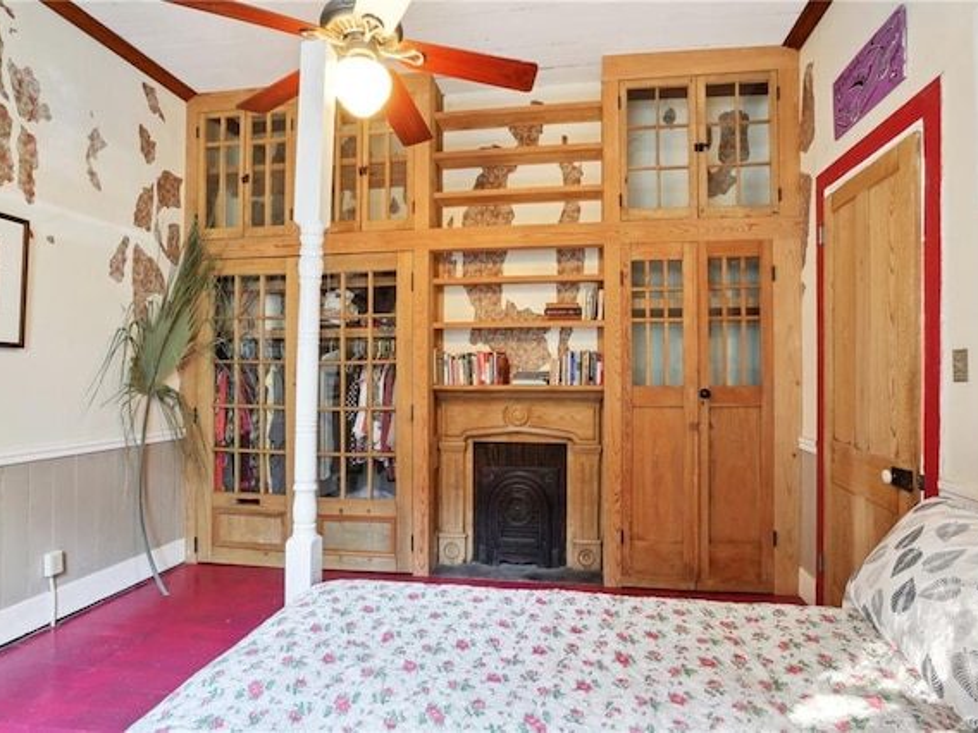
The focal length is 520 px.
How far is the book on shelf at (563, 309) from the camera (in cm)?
324.4
